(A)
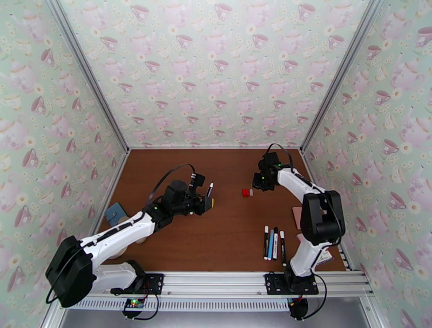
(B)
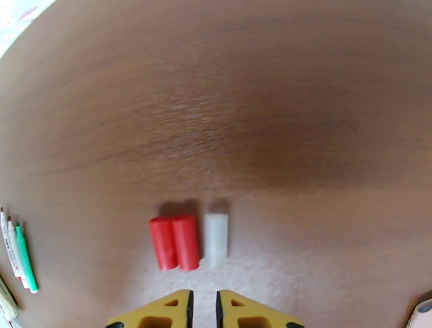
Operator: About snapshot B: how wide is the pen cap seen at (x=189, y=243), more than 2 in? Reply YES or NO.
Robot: NO
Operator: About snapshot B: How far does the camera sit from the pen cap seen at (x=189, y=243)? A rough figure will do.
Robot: That's 6 in.
